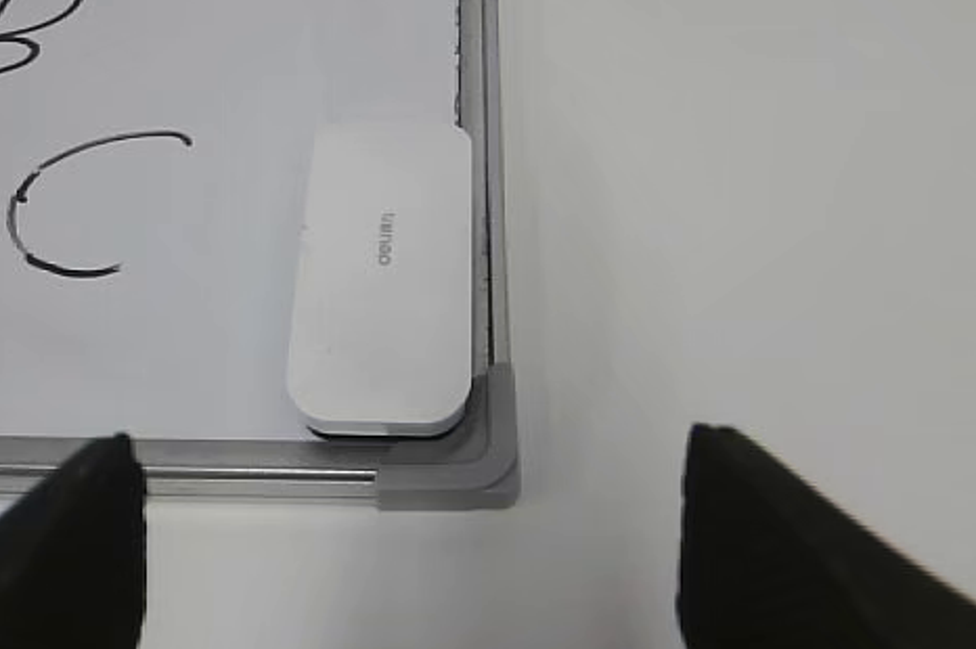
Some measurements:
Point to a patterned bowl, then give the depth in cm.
not found
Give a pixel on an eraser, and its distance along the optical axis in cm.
[384, 277], 35 cm
